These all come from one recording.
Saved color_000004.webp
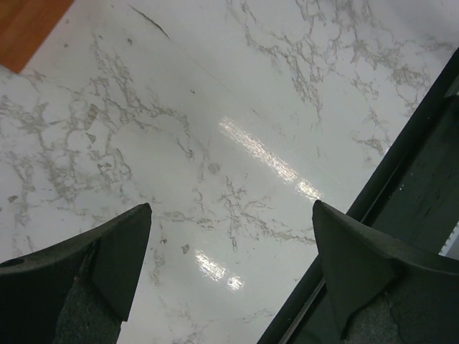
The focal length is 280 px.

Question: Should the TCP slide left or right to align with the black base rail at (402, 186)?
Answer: right

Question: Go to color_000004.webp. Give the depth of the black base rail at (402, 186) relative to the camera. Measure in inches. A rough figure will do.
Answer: 15 inches

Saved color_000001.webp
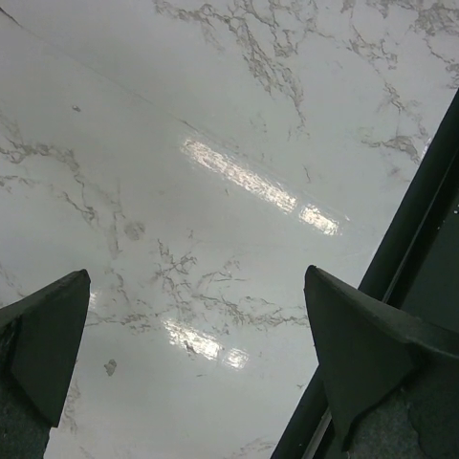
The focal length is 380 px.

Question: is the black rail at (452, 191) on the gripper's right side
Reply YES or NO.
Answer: YES

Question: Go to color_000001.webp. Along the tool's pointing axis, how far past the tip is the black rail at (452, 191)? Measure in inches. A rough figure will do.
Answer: 5 inches

